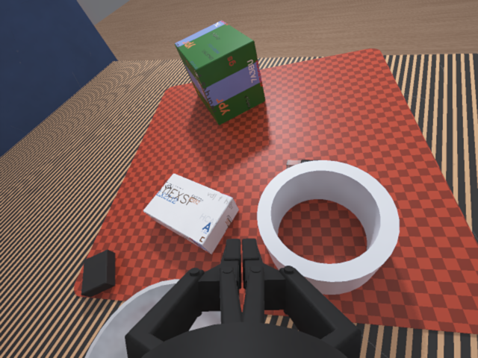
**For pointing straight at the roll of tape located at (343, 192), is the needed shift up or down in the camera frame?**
up

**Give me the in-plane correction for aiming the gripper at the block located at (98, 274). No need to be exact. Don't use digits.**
one hundred forty-one millimetres to the left / sixty-four millimetres down

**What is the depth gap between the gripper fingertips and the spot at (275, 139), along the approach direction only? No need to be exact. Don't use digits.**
one hundred sixty-four millimetres

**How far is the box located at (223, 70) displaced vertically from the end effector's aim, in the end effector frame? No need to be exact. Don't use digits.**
one hundred fifty millimetres up

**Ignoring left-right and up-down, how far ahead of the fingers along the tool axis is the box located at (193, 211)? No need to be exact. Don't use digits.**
eighty-five millimetres

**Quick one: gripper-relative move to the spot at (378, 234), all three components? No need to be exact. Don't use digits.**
ninety millimetres to the right / seven millimetres up / eleven millimetres forward

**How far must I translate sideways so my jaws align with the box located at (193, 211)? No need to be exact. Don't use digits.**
forty-eight millimetres to the left

